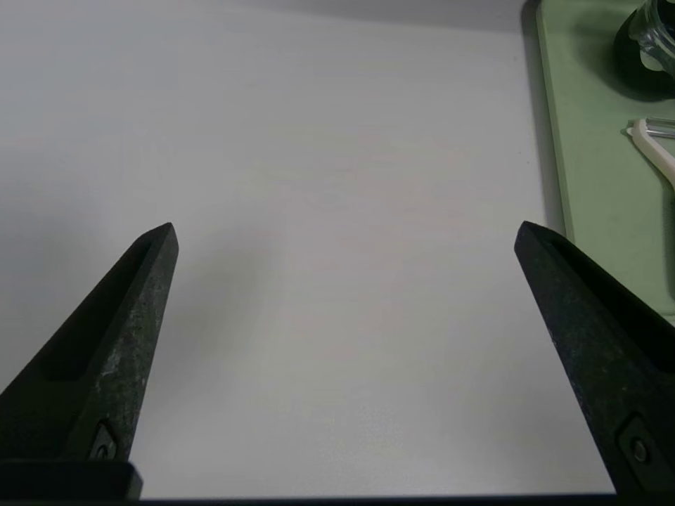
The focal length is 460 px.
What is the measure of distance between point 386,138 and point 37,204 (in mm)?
230

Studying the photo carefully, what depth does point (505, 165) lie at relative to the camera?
0.324 m

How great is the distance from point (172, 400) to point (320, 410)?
0.273 feet

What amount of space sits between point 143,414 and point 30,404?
0.662ft

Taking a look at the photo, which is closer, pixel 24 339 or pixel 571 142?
pixel 24 339

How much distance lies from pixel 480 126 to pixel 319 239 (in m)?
0.147

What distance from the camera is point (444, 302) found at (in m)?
0.289

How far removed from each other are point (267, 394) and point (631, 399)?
20.5 cm

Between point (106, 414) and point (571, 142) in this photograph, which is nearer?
point (106, 414)

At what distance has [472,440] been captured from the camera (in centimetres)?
26.7

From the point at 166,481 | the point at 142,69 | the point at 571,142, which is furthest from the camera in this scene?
the point at 571,142

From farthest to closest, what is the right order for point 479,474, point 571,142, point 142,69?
1. point 571,142
2. point 142,69
3. point 479,474

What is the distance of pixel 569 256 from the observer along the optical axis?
10.9cm

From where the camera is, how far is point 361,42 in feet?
1.109

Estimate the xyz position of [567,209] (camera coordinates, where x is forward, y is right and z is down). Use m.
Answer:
(0.310, 0.152, -0.029)

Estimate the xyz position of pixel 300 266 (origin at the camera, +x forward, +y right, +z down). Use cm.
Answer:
(28.2, -2.3, 0.8)

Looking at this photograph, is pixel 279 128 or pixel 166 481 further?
pixel 279 128

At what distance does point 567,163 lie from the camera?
330 mm

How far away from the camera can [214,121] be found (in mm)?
301

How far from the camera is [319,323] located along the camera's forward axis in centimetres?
27.3

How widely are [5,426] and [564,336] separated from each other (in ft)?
0.351

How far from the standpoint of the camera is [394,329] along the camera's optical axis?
0.915ft

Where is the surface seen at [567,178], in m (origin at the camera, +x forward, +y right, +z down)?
(0.311, 0.153, -0.050)
